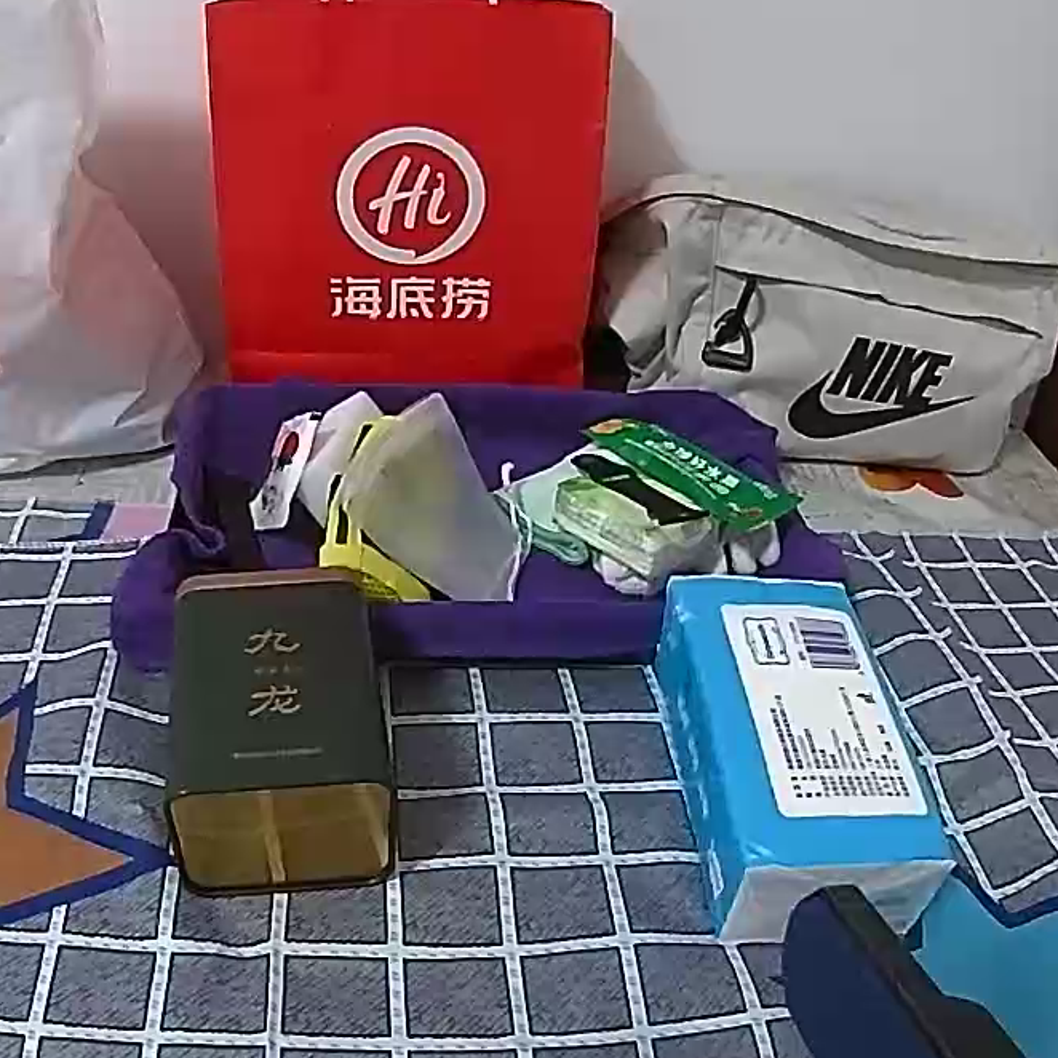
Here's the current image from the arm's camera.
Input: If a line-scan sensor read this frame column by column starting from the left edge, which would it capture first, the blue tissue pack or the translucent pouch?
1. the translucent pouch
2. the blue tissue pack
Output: 1.
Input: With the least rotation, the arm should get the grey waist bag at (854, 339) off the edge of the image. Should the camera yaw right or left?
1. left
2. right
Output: 1.
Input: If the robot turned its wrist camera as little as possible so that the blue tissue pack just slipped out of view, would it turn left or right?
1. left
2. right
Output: 1.
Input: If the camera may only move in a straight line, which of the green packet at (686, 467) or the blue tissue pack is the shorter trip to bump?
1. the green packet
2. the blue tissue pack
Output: 2.
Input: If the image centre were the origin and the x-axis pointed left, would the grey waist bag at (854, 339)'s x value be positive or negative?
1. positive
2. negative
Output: 2.
